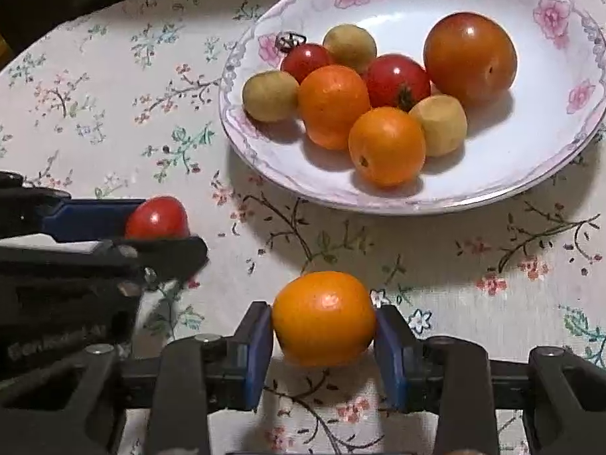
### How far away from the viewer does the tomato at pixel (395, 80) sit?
approx. 20.4 centimeters

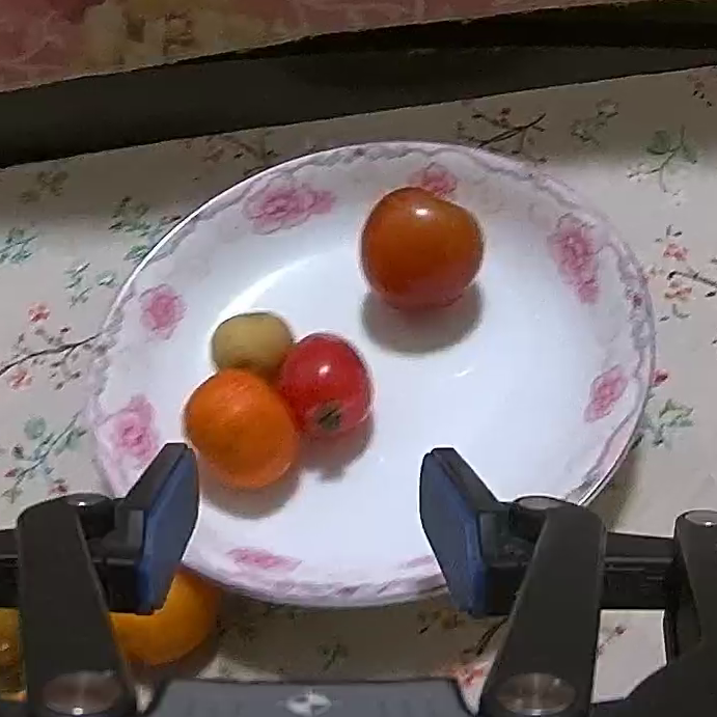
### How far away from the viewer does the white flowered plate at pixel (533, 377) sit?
approx. 24.3 centimeters

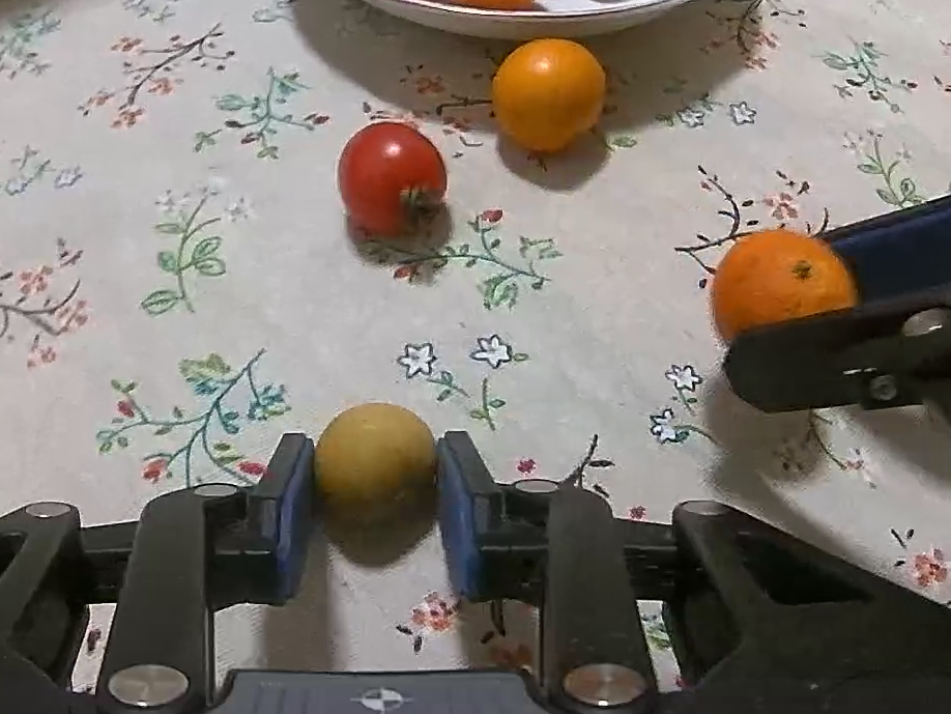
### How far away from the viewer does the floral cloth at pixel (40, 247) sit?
approx. 21.5 centimeters

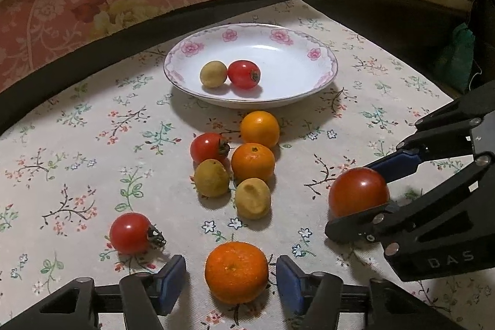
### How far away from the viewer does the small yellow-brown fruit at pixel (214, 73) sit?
approx. 24.7 centimeters

